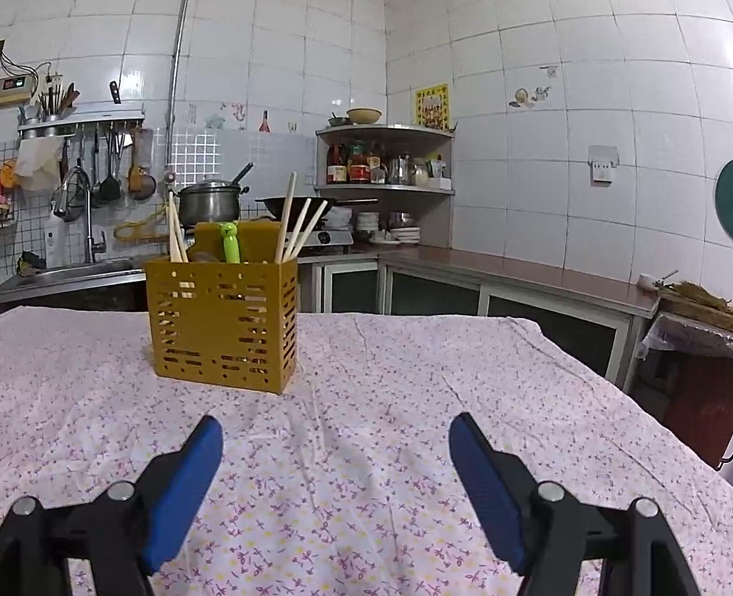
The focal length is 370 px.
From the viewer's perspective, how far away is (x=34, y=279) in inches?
34.18

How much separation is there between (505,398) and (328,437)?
191 millimetres

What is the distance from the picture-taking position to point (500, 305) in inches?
45.69

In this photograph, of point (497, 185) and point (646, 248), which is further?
point (497, 185)

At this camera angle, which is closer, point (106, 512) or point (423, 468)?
point (106, 512)

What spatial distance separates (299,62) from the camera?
68.21 inches

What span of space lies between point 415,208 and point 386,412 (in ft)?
6.293

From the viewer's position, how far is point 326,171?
1968mm

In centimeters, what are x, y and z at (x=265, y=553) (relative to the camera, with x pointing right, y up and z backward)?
(-5.4, -14.2, -16.2)

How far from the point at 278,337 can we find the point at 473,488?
27.9 cm

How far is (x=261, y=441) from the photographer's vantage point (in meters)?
0.267

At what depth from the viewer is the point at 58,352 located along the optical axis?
0.367 metres

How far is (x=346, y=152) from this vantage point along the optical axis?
1914mm

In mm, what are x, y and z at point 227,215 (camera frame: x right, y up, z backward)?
(-518, 317, -1289)

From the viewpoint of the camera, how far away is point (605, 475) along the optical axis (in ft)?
0.739

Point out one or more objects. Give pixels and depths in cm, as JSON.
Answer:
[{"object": "perforated yellow plastic utensil holder", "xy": [223, 325], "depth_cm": 34.3}, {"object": "floral pink tablecloth", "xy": [363, 524], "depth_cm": 19.3}]

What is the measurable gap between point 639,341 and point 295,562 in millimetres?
1026

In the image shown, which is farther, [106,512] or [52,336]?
[52,336]
